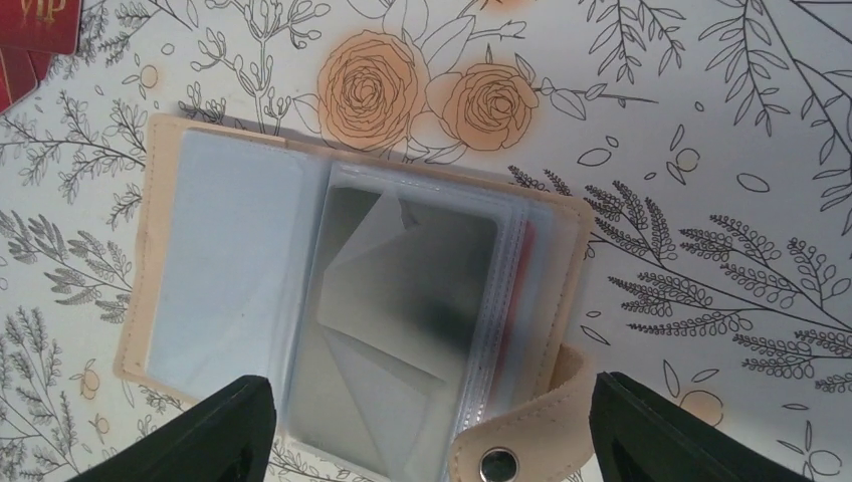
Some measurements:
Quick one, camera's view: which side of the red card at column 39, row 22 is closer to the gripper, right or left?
Right
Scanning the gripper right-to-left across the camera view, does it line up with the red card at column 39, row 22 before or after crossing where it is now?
After
